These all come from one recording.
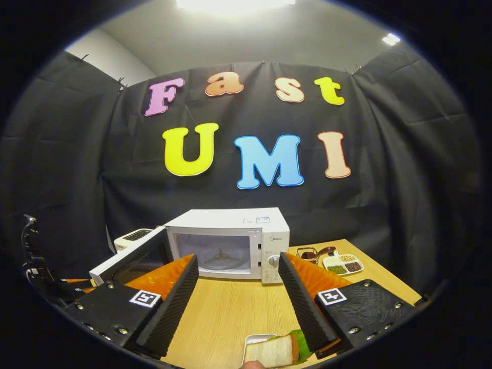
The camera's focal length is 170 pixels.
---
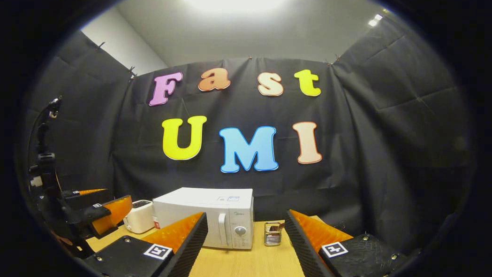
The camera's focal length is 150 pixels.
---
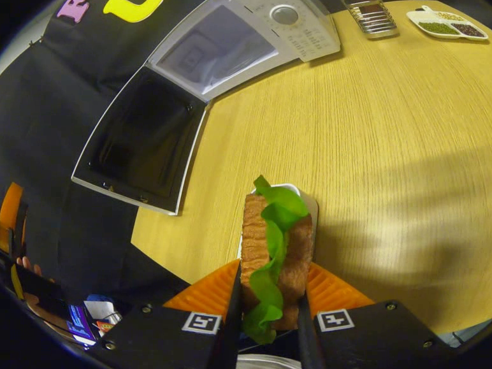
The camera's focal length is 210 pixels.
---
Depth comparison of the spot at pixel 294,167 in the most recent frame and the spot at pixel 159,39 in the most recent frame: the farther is the spot at pixel 159,39 in the most recent frame.
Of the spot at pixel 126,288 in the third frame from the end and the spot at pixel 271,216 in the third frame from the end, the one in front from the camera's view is the spot at pixel 126,288 in the third frame from the end.
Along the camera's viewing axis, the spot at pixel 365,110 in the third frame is 8.4 inches out.
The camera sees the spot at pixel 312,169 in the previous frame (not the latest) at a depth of 33.9 inches.
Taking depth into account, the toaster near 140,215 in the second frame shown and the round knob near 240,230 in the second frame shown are 19.3 inches apart.
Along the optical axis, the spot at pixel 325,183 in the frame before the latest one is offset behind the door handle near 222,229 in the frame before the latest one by 14.9 inches.
